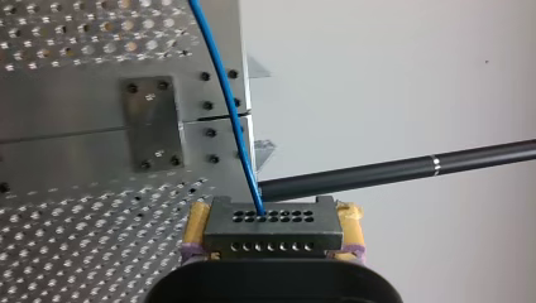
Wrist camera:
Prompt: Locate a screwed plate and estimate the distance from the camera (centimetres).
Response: [152, 124], 39.8 cm

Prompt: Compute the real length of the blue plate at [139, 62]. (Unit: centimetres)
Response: no blue plate visible

